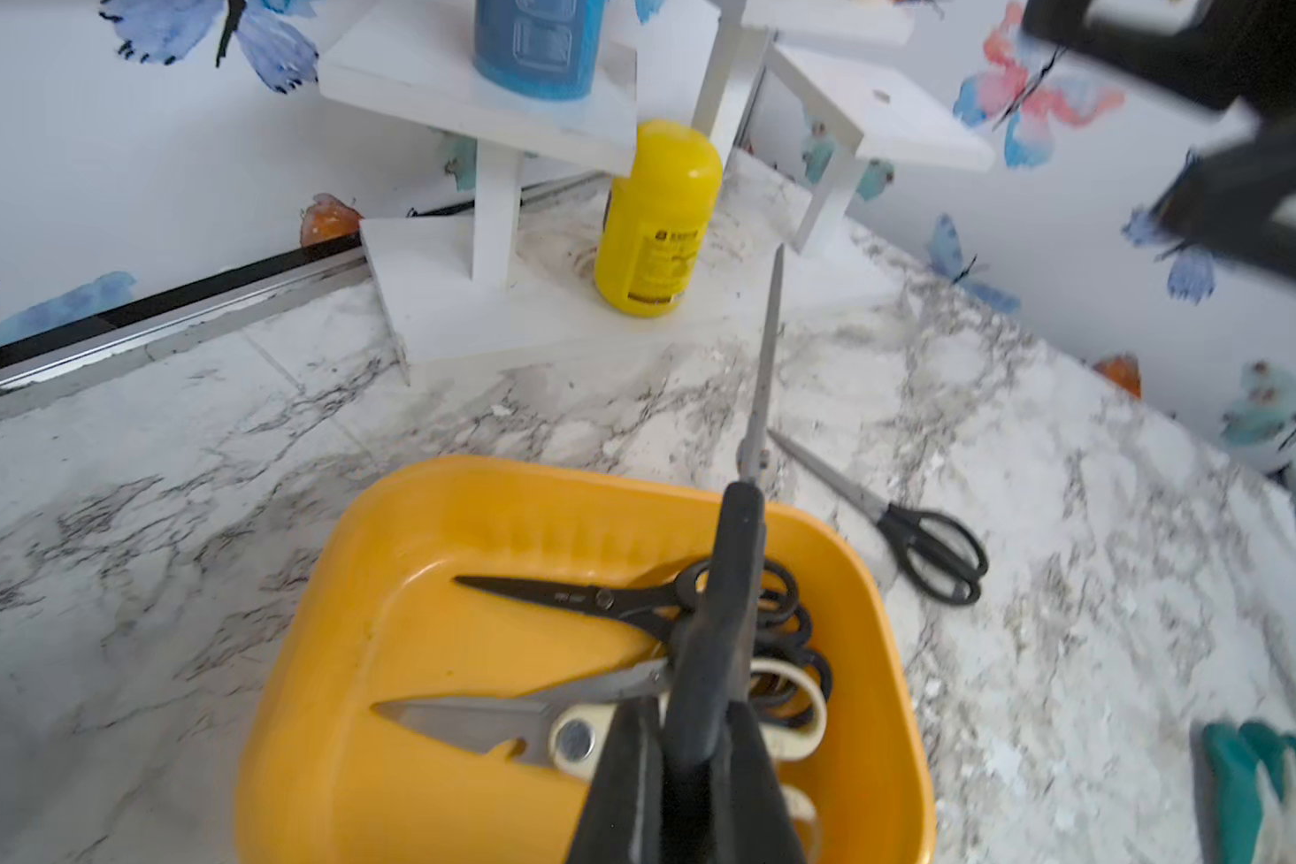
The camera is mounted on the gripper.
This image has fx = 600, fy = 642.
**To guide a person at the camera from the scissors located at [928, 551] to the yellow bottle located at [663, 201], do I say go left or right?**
left

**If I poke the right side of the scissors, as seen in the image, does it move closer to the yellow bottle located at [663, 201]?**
yes

